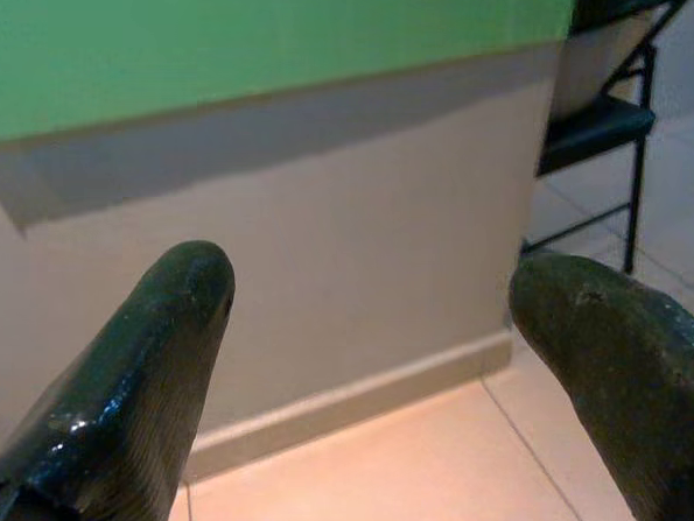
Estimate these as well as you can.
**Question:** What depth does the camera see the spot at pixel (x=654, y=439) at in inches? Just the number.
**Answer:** 2.6

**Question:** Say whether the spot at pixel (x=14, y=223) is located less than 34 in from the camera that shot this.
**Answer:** yes

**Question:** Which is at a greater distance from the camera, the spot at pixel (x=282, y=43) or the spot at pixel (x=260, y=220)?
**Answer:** spot at pixel (x=260, y=220)

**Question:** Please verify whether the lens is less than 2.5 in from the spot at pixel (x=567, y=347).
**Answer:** no

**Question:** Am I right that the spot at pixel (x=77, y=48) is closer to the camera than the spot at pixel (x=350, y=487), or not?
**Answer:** yes

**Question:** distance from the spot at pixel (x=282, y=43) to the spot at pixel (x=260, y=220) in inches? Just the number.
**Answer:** 7.6

